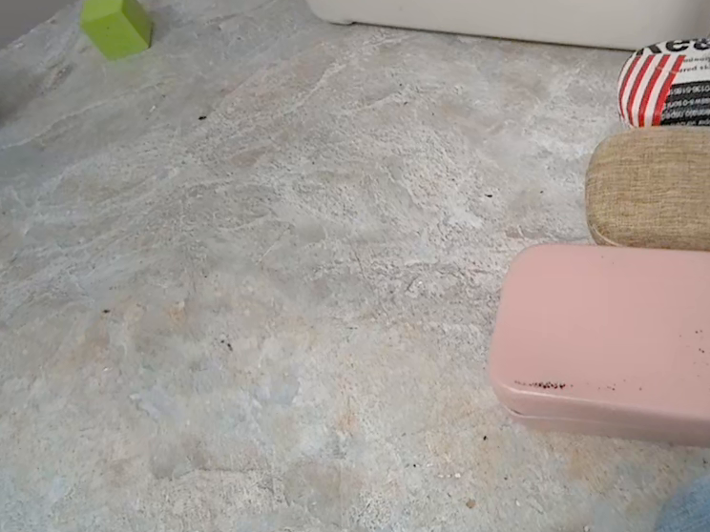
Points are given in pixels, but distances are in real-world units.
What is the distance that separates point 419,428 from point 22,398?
8.34 inches

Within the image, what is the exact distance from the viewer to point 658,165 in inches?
10.09

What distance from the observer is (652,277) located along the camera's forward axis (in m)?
0.240

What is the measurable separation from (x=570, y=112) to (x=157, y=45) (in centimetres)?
32.0

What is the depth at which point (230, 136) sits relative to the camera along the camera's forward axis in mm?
438

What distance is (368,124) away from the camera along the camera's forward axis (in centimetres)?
39.6

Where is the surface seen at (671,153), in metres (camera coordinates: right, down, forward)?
(0.138, -0.046, 0.256)

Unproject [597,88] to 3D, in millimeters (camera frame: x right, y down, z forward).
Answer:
(136, -94, 340)

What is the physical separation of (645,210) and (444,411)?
0.120 metres

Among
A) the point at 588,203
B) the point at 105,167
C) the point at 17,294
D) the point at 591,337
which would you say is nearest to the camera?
the point at 591,337

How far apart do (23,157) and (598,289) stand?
0.405m

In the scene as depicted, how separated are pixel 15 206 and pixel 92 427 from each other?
180 millimetres

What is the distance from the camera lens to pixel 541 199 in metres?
0.318

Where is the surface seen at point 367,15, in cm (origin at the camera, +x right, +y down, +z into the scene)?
(1.2, -15.4, 43.5)

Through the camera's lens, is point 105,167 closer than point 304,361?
No

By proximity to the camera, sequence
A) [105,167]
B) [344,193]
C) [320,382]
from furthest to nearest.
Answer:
1. [105,167]
2. [344,193]
3. [320,382]

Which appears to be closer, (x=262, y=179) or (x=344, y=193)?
(x=344, y=193)

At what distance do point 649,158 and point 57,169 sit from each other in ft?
1.246

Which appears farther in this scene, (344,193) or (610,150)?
(344,193)

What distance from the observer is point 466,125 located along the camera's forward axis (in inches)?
14.40

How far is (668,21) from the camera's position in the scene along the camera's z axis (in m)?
0.311

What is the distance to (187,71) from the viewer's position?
0.493m

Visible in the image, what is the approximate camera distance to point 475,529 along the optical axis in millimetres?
253
